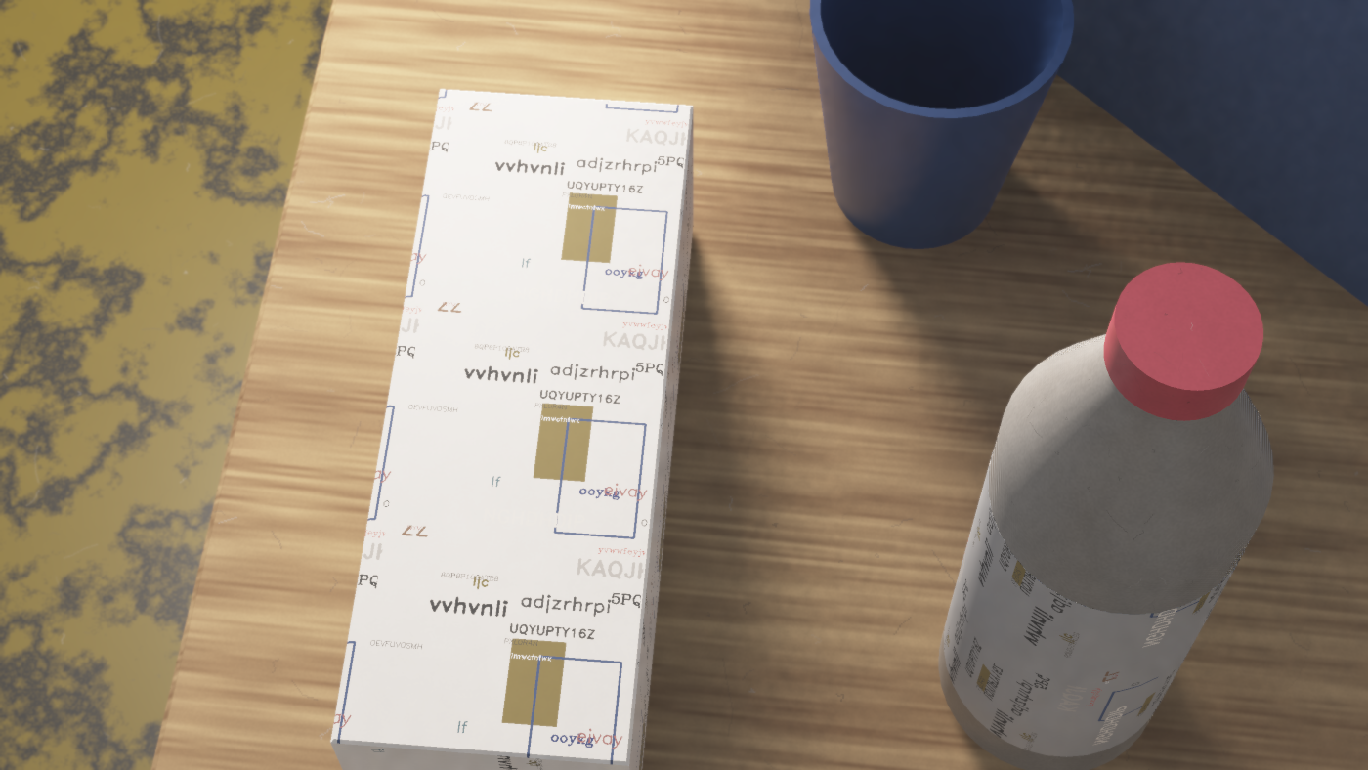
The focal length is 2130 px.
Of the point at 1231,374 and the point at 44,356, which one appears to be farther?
the point at 44,356

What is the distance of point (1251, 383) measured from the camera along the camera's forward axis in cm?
64.3

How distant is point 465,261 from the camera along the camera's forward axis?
1.925 feet

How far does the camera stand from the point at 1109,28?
0.661 metres

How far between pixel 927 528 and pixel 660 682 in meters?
0.091

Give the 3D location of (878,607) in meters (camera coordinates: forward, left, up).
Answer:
(0.609, -0.056, -0.063)

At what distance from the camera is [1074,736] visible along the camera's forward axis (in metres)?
0.557

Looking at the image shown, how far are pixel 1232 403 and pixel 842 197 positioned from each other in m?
0.232

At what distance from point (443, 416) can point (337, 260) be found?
120mm

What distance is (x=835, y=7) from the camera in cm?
62.6

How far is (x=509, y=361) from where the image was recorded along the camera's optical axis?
1.876 ft

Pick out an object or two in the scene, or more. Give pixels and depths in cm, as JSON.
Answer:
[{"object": "cup", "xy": [930, 64], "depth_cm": 66.8}]

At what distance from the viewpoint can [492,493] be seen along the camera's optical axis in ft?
1.814

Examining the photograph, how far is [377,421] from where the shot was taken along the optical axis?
638mm

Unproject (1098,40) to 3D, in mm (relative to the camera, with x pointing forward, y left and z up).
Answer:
(669, -130, 108)

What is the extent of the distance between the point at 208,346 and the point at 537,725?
870mm

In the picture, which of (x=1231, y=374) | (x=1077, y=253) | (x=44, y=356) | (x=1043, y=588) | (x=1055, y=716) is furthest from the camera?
(x=44, y=356)

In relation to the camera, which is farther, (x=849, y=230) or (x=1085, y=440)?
(x=849, y=230)
